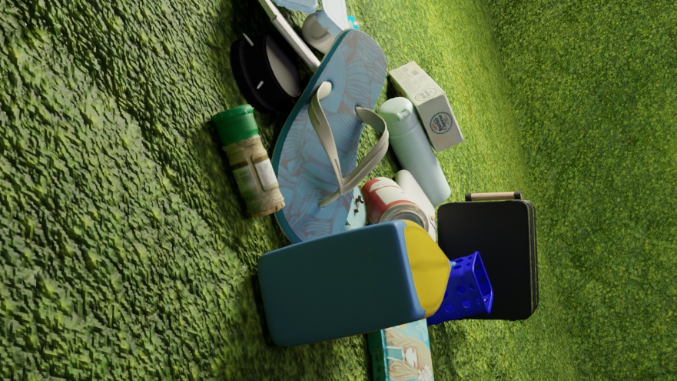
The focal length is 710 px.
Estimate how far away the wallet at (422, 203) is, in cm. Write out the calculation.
Edges: (397, 172), (437, 235)
True size across the line of sight ≈ 13.1 cm
Size in pixels = √((437 − 397)² + (235 − 172)²) = 75 px
Depth = focal length × true size ÷ size in pixels = 710 × 13.1 ÷ 75 = 124.0 cm
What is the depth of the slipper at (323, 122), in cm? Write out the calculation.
Edges: (377, 43), (289, 239)
True size across the line of sight ≈ 24.8 cm
Size in pixels = √((377 − 289)² + (239 − 43)²) = 215 px
Depth = focal length × true size ÷ size in pixels = 710 × 24.8 ÷ 215 = 81.9 cm
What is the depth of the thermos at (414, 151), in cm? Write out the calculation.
Edges: (389, 98), (437, 205)
True size across the line of sight ≈ 21.0 cm
Size in pixels = √((437 − 389)² + (205 − 98)²) = 117 px
Depth = focal length × true size ÷ size in pixels = 710 × 21.0 ÷ 117 = 127.4 cm
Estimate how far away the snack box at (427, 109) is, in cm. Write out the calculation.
Edges: (404, 64), (455, 145)
True size across the line of sight ≈ 17.9 cm
Size in pixels = √((455 − 404)² + (145 − 64)²) = 96 px
Depth = focal length × true size ÷ size in pixels = 710 × 17.9 ÷ 96 = 132.4 cm
